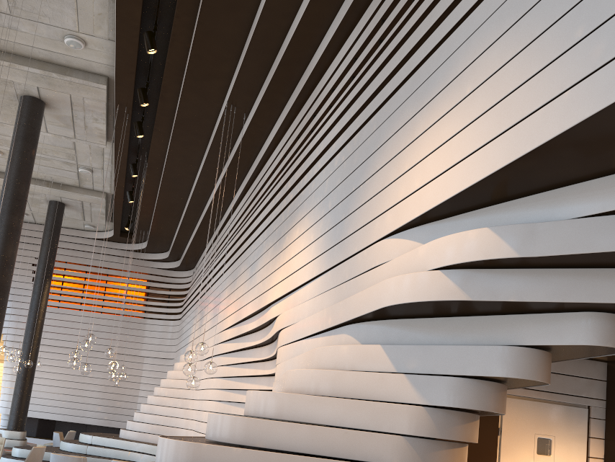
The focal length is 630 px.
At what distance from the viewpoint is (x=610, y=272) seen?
10.1ft

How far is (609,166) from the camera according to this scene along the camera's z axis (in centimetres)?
293

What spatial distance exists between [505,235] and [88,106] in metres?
8.28

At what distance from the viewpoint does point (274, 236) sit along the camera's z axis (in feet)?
24.4

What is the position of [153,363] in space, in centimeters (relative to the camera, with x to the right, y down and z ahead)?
(-416, 357, 1675)

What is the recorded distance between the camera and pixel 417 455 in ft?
11.6

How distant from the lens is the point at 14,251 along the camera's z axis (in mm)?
9265

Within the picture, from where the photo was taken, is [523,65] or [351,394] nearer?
[523,65]

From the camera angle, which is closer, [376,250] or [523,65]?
[523,65]

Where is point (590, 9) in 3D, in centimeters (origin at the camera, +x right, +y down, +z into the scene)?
(111, -86, 268)

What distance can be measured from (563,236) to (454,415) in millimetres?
1221

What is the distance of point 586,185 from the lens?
3.05 m

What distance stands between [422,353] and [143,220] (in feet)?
41.2

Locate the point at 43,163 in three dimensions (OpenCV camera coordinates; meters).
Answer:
(-5.35, -1.35, 12.93)

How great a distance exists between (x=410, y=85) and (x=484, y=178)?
4.44 ft

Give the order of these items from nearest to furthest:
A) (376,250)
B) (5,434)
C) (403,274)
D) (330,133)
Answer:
(403,274)
(376,250)
(330,133)
(5,434)

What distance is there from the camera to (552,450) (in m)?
5.62

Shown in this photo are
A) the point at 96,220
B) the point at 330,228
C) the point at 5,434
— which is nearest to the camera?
the point at 330,228

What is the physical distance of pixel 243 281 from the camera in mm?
8764

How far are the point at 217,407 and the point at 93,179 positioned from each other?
6.32 metres

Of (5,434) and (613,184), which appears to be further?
(5,434)

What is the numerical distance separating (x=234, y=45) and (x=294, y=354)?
3831mm

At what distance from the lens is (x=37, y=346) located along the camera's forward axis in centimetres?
1387
